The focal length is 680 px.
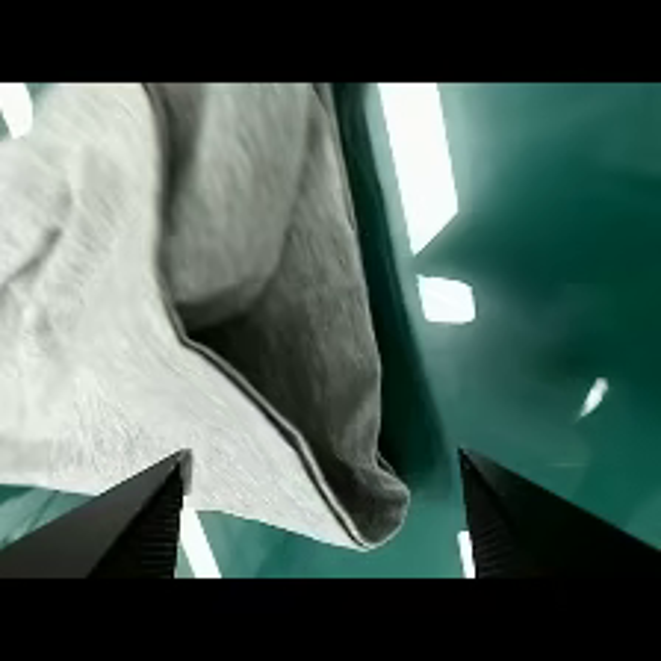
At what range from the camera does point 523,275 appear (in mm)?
166

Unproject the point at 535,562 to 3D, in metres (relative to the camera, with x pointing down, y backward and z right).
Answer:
(0.035, -0.120, 0.044)

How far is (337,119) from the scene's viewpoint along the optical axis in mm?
172

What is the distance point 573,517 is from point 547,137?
0.082 metres

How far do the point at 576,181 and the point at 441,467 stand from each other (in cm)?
9.4

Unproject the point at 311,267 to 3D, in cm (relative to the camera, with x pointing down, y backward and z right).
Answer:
(-2.7, -18.5, 0.7)

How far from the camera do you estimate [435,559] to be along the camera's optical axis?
0.749 ft

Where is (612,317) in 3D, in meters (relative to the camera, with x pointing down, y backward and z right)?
(-0.012, -0.160, 0.077)

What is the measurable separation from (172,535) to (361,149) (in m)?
0.106

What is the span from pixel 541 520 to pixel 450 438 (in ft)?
0.261

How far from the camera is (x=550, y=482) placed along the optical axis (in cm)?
19.0

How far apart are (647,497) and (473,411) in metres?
0.049

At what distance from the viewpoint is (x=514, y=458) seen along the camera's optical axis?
0.633 feet

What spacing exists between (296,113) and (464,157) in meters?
0.042

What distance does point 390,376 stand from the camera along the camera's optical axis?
20.2cm

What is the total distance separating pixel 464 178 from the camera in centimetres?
16.2

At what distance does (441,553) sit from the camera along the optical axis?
225mm

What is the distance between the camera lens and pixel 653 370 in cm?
16.1
